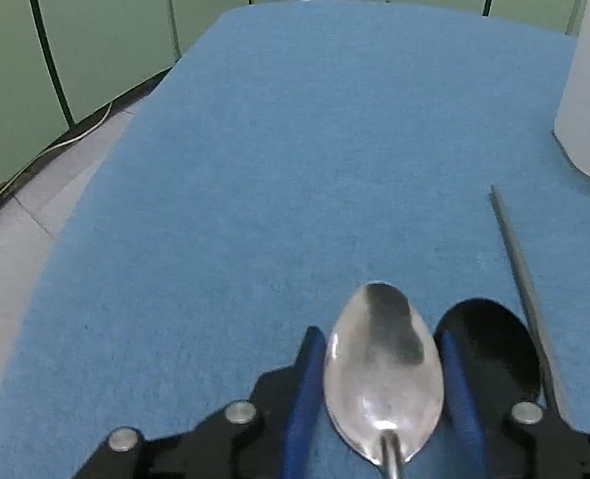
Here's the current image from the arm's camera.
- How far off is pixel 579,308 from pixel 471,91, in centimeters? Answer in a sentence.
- In the real scene, pixel 471,91 and pixel 579,308 are separated by 17.7 centimeters, point to point.
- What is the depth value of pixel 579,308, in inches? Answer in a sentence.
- In camera coordinates, pixel 579,308 has a depth of 5.1 inches.
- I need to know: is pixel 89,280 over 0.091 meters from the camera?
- yes
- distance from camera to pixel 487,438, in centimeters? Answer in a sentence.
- In this image, the depth of pixel 487,438 is roughly 6.5 centimeters.
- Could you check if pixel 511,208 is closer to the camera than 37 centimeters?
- yes
